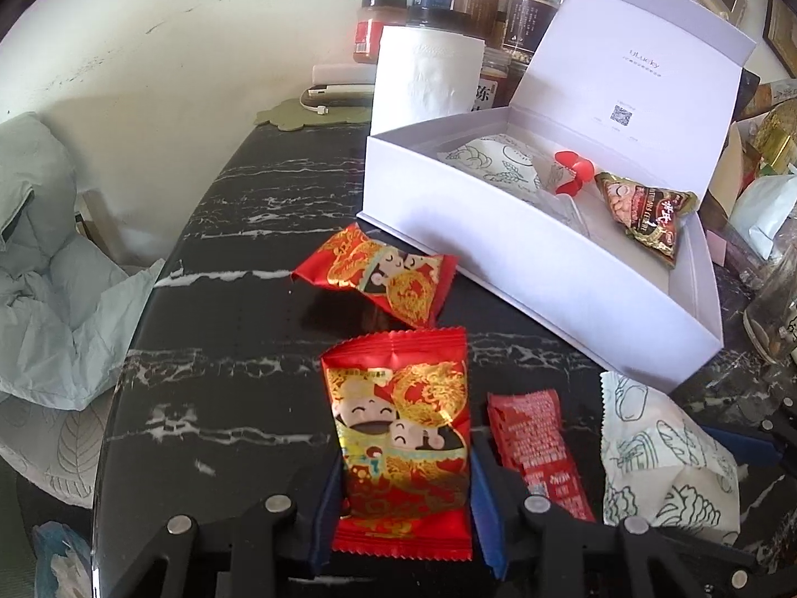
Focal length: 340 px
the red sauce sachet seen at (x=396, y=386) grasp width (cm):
4.1
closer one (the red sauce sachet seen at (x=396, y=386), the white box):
red sauce sachet
